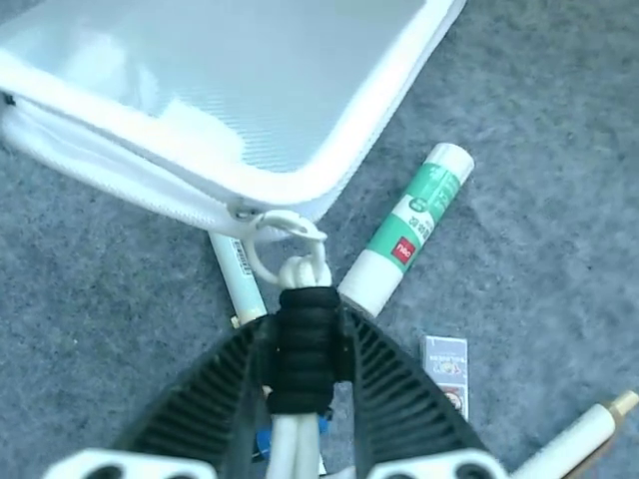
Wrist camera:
Depth to the surface at 368,249, please. No need to be exact. Tell me briefly.
The camera depth at the surface at 368,249 is 18 centimetres.

In terms of distance to the camera, which is greater: the surface at 50,341 or the small box seen at 445,367? Use a full sentence.
Depth comparison of the surface at 50,341 and the small box seen at 445,367: the farther is the surface at 50,341.

Tell me the distance from the viewpoint to the surface at 566,83. No need to be exact. Use a full sentence.
The camera sees the surface at 566,83 at a depth of 22 centimetres.

dist the small box seen at 445,367 to the surface at 368,249? No need to be exact. Use a full sentence.
Going straight from the small box seen at 445,367 to the surface at 368,249 covers 5 centimetres.

What is the distance between the camera and the surface at 240,443? No need to be exact. Use a full sentence.
The distance between the lens and the surface at 240,443 is 9 centimetres.

What distance is the surface at 339,321 from the camera at? No need to be exact. Use a full sentence.
The range from the camera to the surface at 339,321 is 11 centimetres.

Work out how far the surface at 134,345 is from the camera's viewpoint. No need to be exact. Use a full sentence.
Measured from the camera, the surface at 134,345 is 19 centimetres away.

The surface at 240,443 to the surface at 566,83, how far? No need to be exact. Use a full sentence.
The distance from the surface at 240,443 to the surface at 566,83 is 22 centimetres.

